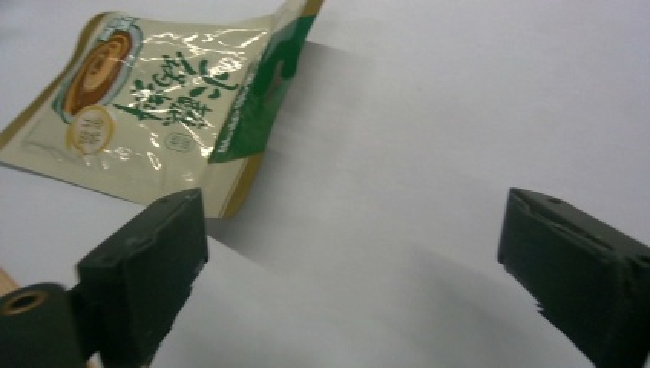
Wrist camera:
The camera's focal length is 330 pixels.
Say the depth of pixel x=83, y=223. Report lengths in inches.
6.4 inches
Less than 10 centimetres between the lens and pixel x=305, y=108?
No
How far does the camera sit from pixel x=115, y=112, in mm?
177 millimetres
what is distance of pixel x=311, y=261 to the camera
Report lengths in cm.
13.8 centimetres
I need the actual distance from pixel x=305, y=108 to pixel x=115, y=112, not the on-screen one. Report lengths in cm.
10.2 centimetres
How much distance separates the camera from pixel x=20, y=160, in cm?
18.3 centimetres
